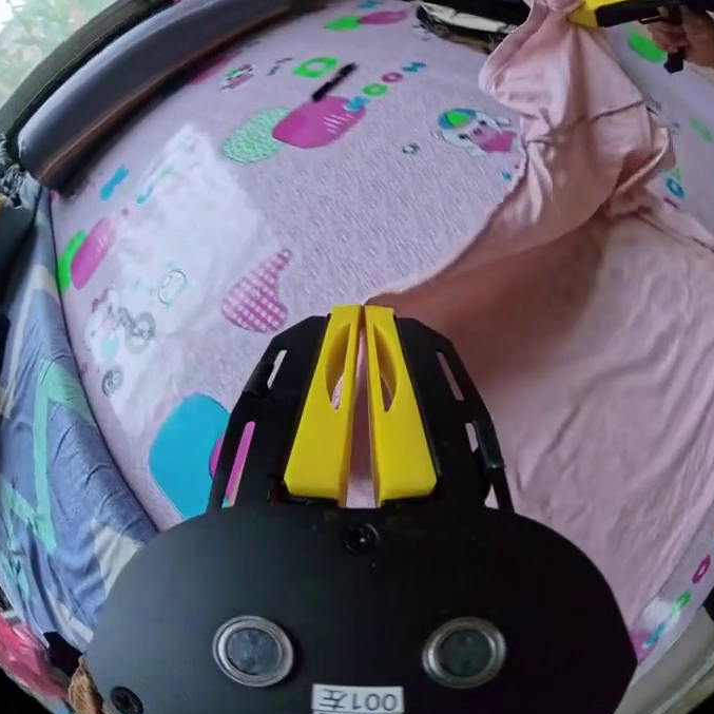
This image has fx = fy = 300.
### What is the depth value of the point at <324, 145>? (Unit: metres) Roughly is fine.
0.38

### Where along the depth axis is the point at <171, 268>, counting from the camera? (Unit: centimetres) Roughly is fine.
38

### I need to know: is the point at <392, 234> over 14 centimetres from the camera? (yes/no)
Yes

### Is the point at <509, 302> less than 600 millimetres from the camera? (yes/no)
Yes

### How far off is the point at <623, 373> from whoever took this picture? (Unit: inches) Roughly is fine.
10

